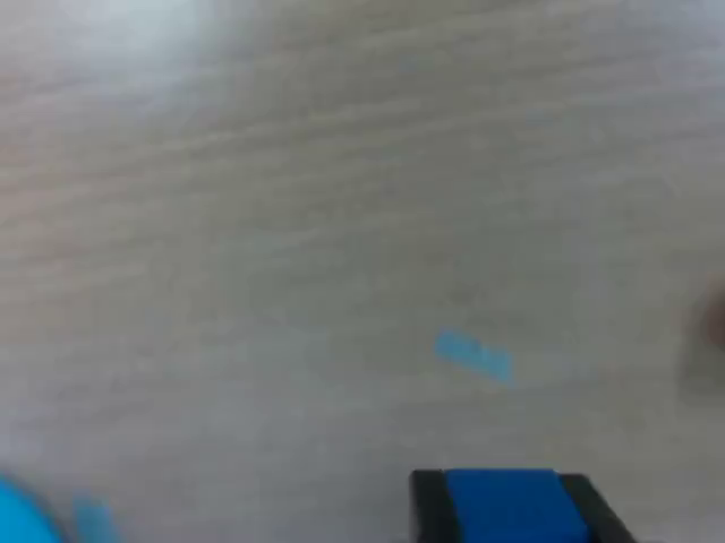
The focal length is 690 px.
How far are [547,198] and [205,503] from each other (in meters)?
0.135

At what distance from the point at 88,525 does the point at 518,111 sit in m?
0.176

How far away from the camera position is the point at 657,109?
0.602ft

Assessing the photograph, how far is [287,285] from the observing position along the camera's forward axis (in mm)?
195

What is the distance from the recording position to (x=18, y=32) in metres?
0.180

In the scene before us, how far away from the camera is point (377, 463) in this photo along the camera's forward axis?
208 mm

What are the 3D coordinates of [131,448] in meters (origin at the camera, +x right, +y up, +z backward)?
(-0.068, -0.052, -0.207)

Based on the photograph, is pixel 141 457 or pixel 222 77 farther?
pixel 141 457

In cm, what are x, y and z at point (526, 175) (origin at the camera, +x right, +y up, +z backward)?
(4.5, 2.7, -18.8)

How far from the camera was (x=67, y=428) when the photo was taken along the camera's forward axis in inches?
8.11

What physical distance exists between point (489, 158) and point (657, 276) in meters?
0.058

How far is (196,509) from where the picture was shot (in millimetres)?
212

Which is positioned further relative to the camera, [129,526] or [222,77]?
[129,526]

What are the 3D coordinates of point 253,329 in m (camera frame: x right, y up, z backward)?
(-0.031, -0.016, -0.198)

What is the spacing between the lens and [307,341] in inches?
7.84

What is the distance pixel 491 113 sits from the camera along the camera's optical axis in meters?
0.184

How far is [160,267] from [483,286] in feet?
0.298

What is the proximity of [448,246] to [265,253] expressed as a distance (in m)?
0.051

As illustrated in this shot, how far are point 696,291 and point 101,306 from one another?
0.167m

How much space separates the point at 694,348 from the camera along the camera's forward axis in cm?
19.9

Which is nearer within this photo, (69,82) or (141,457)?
(69,82)
